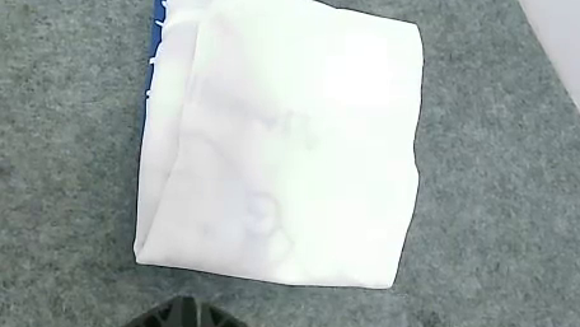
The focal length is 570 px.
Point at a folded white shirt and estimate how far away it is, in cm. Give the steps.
Position in the image: (286, 132)
Edge pixels: (144, 114), (414, 138)
Span in the image = sqrt((414 - 144)^2 + (138 - 114)^2) = 271 px
Real span ≈ 14.9 cm
Distance from the camera = focal length * real span / span in the image = 570 * 14.9 / 271 = 31.3 cm
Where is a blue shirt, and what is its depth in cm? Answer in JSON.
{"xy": [158, 12], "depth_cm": 34.7}
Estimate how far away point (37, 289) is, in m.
0.311
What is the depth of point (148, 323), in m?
0.126
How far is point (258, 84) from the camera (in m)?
0.302
